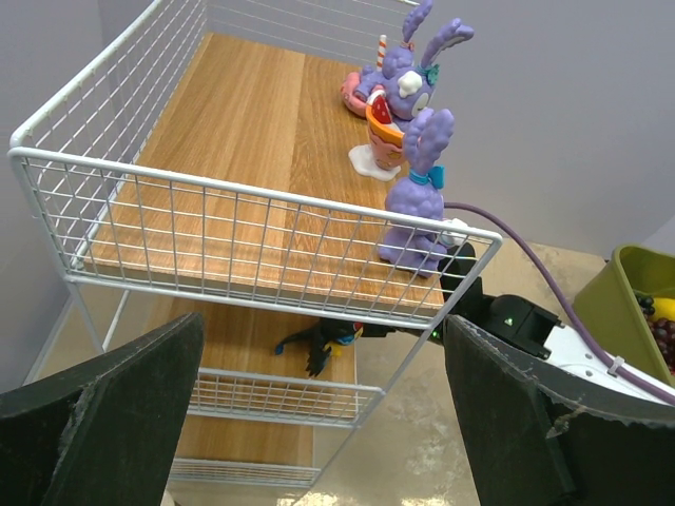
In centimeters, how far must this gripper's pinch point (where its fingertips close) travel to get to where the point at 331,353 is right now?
23.8

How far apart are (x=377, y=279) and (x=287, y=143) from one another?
0.428 ft

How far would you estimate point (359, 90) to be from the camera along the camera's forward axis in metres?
0.335

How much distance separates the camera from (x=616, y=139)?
0.778 m

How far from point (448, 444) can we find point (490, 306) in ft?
1.000

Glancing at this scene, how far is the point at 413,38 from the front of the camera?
63.8cm

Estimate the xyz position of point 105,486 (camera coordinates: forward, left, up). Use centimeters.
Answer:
(8.6, 5.1, -4.9)

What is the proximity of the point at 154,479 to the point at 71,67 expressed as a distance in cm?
63.3

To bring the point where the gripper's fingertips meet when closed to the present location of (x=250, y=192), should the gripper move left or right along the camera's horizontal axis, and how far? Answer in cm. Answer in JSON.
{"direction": "left", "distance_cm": 2.8}

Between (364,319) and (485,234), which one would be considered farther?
(364,319)

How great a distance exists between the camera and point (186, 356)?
0.132 metres

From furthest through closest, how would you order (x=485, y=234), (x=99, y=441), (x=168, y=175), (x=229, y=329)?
(x=229, y=329) → (x=485, y=234) → (x=168, y=175) → (x=99, y=441)

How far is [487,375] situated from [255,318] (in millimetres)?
309

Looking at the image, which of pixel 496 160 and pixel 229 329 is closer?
pixel 229 329

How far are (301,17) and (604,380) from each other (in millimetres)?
607

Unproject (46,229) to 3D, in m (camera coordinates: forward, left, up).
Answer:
(0.174, 0.127, 0.012)

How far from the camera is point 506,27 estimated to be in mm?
627

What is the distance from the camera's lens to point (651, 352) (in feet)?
2.056

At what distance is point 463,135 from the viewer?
771 mm

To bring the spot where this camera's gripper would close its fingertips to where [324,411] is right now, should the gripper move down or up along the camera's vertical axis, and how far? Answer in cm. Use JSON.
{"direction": "down", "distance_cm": 10.9}

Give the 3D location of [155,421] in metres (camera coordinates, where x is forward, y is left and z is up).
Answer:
(0.109, 0.051, -0.044)

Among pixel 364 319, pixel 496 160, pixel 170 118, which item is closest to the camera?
pixel 364 319

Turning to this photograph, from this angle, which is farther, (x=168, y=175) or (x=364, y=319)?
(x=364, y=319)

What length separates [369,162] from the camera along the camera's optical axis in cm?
29.9

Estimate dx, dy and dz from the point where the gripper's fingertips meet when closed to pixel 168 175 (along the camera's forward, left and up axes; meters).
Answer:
(0.004, 0.057, 0.055)

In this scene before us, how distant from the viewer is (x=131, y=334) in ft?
1.964

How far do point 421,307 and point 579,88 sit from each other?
0.673m
